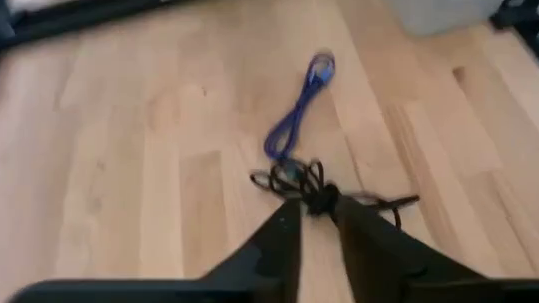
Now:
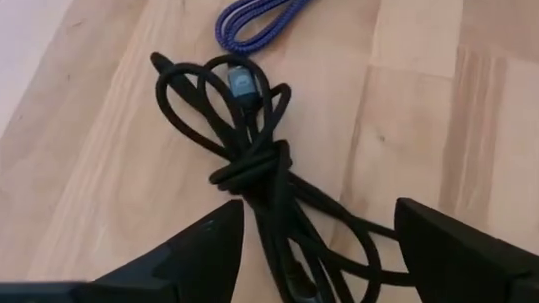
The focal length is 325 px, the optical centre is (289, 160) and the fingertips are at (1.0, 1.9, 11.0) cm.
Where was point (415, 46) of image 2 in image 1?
[359, 114]
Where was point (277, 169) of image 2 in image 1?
[337, 197]
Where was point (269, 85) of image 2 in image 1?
[304, 164]
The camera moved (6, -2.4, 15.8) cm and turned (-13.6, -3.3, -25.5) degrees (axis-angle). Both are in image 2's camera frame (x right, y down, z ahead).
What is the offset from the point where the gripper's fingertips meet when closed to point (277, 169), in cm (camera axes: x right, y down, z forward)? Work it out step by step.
Same point in image 1: (337, 197)
Lens distortion: small
Without the rotation = (337, 197) rotated by (13.6, 3.3, 25.5) degrees = (352, 143)
Disparity in x = 352 - 277 = 75 px
Pixels from centre = 352 - 289 = 63 px
Depth = (focal length * move right - pixels from centre * move ahead) / disparity = (325 * 6 - 63 * 15.8) / 75 = (1950 - 995.4) / 75 = 954.6 / 75 = 12.7 cm
Right of the camera = (x - centre x) * depth / focal length = (277 - 289) * 12.7 / 325 = -0.5 cm
Down from the camera = (y - centre y) * depth / focal length = (169 - 160) * 12.7 / 325 = 0.4 cm
Offset = (right, down, depth) - fingertips = (-0.5, 0.4, 12.7) - (1.0, 1.9, 11.0) = (-1.5, -1.5, 1.7) cm
Between the fingers? no
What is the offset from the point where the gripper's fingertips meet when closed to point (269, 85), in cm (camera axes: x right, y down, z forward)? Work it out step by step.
Same point in image 1: (304, 164)
Lens distortion: small
Without the rotation = (304, 164) rotated by (13.6, 3.3, 25.5) degrees = (337, 99)
Disparity in x = 337 - 269 = 68 px
Pixels from centre = 337 - 289 = 48 px
Depth = (focal length * move right - pixels from centre * move ahead) / disparity = (325 * 6 - 48 * 15.8) / 68 = (1950 - 758.4) / 68 = 1191.6 / 68 = 17.5 cm
Right of the camera = (x - centre x) * depth / focal length = (269 - 289) * 17.5 / 325 = -1.1 cm
Down from the camera = (y - centre y) * depth / focal length = (85 - 160) * 17.5 / 325 = -4.0 cm
Offset = (right, down, depth) - fingertips = (-1.1, -4.0, 17.5) - (1.0, 1.9, 11.0) = (-2.1, -5.9, 6.5) cm
Between the fingers? no
